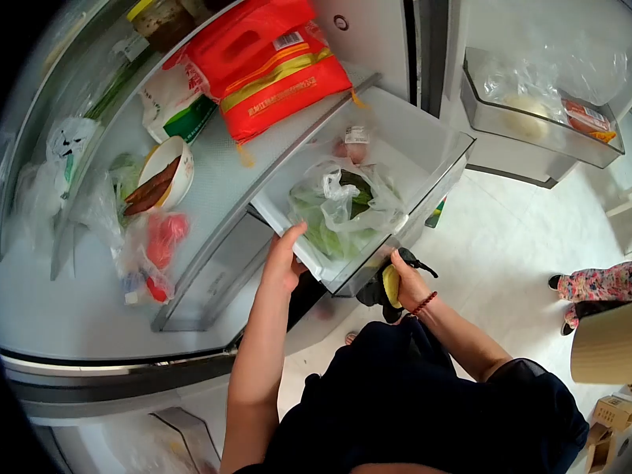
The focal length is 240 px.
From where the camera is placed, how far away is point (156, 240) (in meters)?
0.39

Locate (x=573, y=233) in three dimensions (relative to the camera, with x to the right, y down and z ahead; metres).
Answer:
(1.827, -0.026, 1.000)

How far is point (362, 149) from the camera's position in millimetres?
531

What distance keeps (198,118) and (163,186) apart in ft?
0.62

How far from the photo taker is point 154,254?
15.11 inches

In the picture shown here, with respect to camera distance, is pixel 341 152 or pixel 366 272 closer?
pixel 366 272

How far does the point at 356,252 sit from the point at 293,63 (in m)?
0.37

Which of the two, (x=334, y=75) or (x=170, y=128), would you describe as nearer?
(x=334, y=75)

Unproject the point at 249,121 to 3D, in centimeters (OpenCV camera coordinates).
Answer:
(-12.6, -20.5, 39.5)

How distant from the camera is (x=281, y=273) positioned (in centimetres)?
36.9

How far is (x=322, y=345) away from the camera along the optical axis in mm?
1370

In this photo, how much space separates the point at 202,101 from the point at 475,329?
75.2cm

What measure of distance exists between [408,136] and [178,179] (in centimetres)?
49.5

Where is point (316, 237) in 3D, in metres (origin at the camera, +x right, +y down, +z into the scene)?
(0.002, 0.002, 0.516)

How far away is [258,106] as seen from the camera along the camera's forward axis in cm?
37.3

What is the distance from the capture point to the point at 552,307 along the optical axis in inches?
37.49

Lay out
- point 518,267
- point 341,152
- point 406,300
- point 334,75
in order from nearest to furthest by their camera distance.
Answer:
point 334,75 → point 406,300 → point 341,152 → point 518,267

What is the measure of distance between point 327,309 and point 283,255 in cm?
110.7

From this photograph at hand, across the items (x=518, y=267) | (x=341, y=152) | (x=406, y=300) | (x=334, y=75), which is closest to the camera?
(x=334, y=75)

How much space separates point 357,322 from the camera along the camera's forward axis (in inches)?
57.31

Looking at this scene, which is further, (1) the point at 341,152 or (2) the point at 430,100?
(1) the point at 341,152

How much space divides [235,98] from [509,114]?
43.7cm

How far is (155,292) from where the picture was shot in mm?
392
